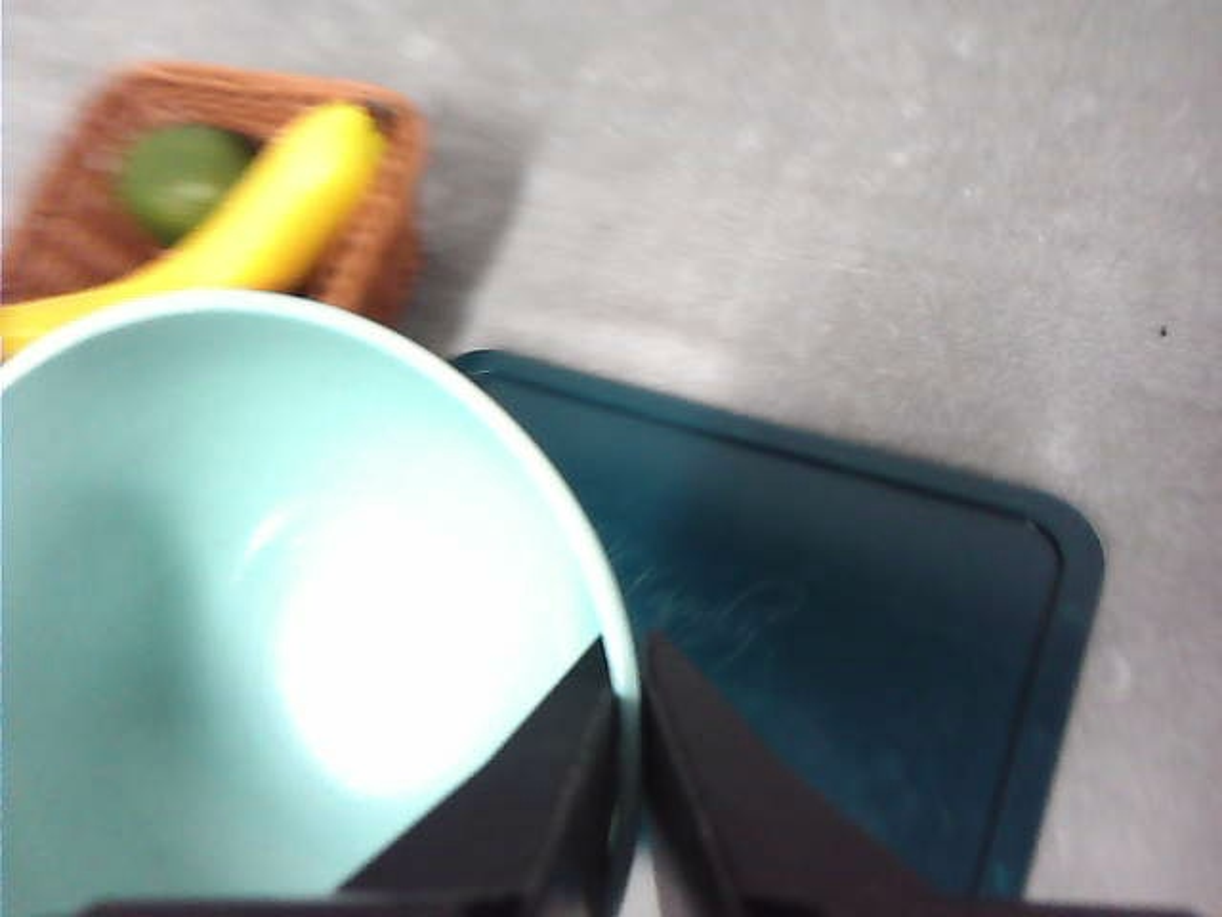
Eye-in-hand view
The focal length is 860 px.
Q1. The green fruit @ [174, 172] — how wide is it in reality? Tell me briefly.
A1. I'd estimate 5.5 cm.

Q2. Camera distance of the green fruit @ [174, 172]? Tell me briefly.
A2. Roughly 37.9 cm from the viewpoint.

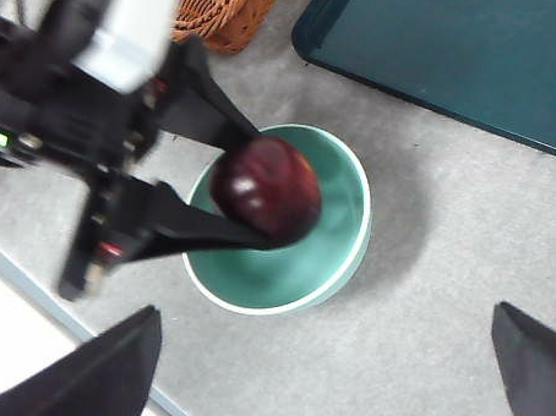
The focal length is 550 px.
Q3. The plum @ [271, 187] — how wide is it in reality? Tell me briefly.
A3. I'd estimate 6.2 cm.

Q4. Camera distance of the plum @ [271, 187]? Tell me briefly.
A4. Roughly 28.7 cm from the viewpoint.

